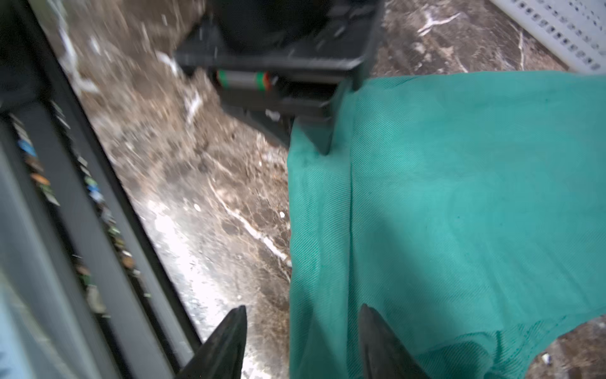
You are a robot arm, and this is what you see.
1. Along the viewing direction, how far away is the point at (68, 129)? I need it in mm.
177 mm
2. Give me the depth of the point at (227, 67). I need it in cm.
9.6 cm
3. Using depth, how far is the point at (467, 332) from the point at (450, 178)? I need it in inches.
4.5 in
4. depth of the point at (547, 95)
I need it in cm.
22.0 cm
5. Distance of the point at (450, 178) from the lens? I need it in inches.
7.5 in
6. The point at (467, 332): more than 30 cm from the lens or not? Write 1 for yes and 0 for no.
0
